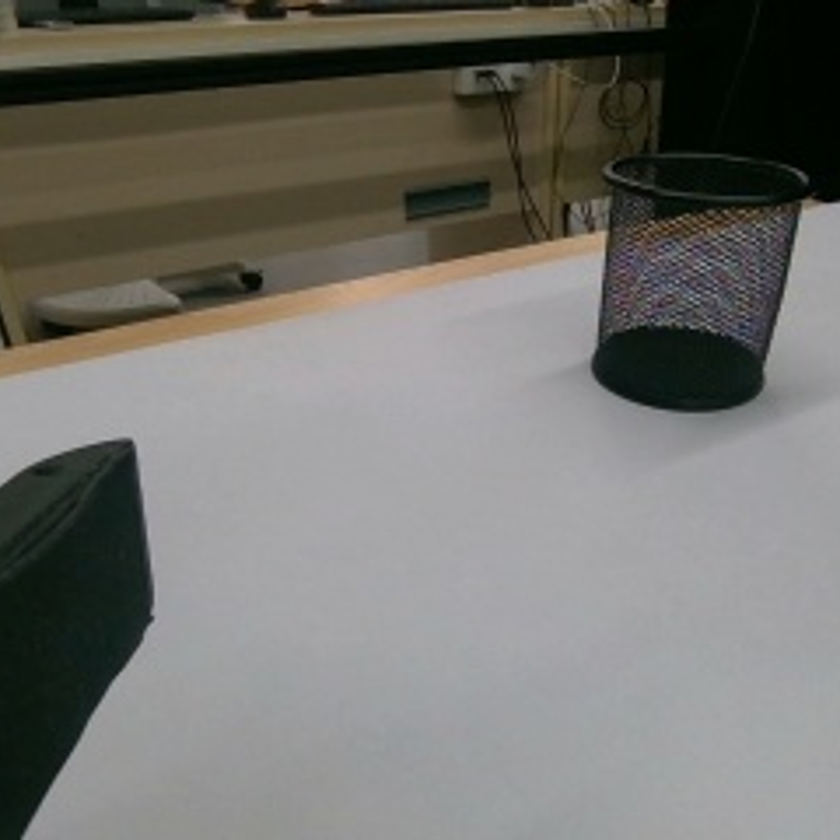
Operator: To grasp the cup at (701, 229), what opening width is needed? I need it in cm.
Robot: 7.6 cm
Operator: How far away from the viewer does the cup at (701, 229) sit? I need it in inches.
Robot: 12.1 in
